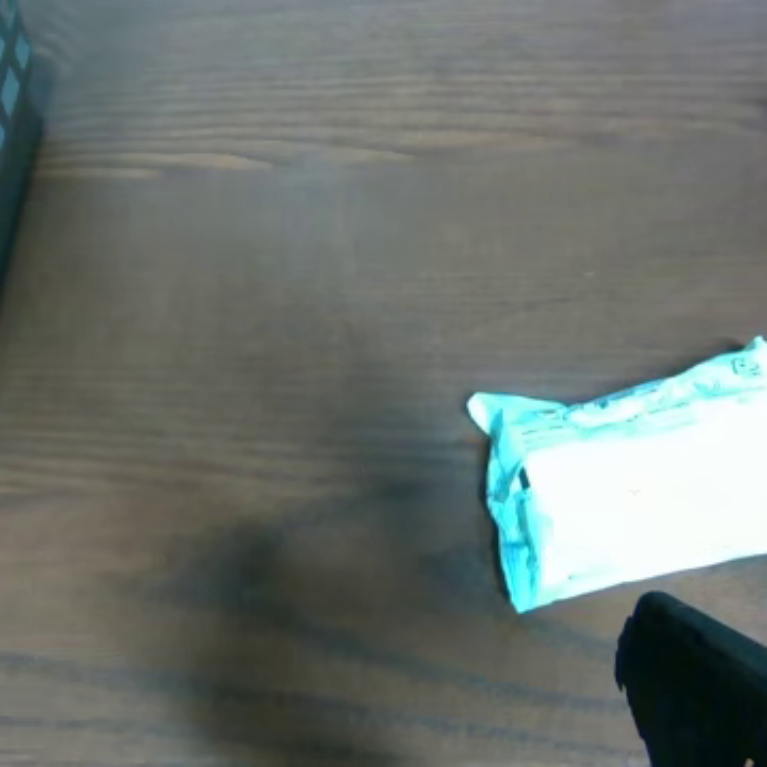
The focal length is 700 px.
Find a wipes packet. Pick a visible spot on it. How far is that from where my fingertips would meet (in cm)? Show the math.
Where the fingertips would meet: at (280, 629), depth ≈ 9.5 cm
Wipes packet: at (657, 480), depth ≈ 23.9 cm
Forward = object depth − fingertip depth = 23.9 − 9.5 = 14.4 cm
Right of the fingertips ≈ 12.9 cm
Down from the fingertips ≈ 0.0 cm
Total distance = √(forward² + right² + down²) = √(14.4² + 12.9² + 0.0²) = 19.3 cm
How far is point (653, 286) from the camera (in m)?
0.304
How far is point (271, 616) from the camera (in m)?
0.253
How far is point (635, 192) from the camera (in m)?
0.332
